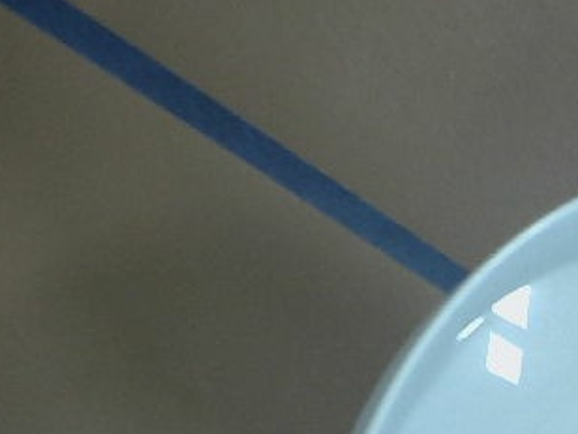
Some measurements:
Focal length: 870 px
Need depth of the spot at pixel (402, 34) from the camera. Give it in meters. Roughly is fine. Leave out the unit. 0.26
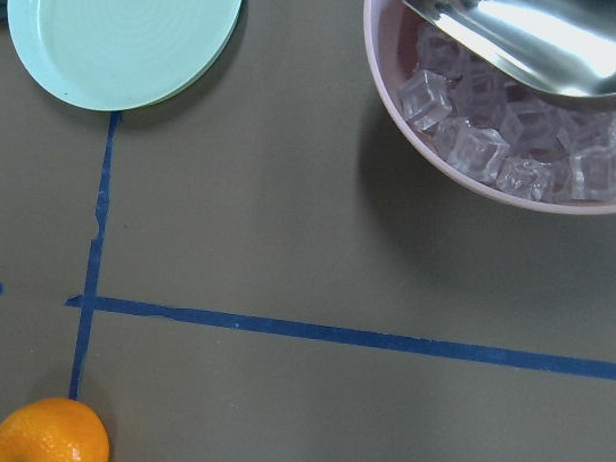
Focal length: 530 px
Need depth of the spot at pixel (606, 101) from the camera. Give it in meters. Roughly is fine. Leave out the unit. 0.25
